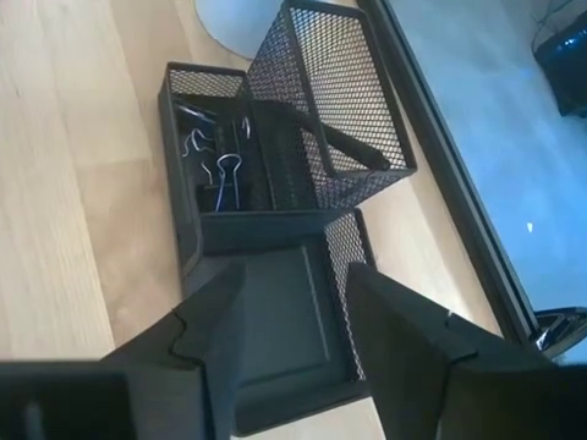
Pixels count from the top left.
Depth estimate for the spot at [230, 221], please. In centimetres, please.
21.0 centimetres from the camera.
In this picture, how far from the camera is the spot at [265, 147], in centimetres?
Roughly 24.7 centimetres.
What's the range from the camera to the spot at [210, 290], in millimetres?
The depth is 83 millimetres.
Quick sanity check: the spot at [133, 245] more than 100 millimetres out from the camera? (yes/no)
yes
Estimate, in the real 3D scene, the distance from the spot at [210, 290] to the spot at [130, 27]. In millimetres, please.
Straight line: 261 millimetres.
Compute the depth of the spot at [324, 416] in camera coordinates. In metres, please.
Its depth is about 0.243 metres.
